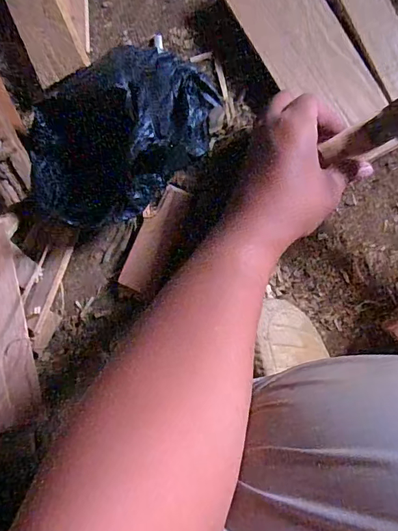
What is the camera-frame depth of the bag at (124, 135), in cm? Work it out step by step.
Opposite edges: (28, 133), (212, 134)
True span across the view: about 17.8 cm
Span in pixels = sqrt((212 - 28)^2 + (134 - 133)^2) = 184 px
Focal length: about 420 px
Distance from the camera = focal length * true span / span in pixels = 420 * 17.8 / 184 = 40.6 cm
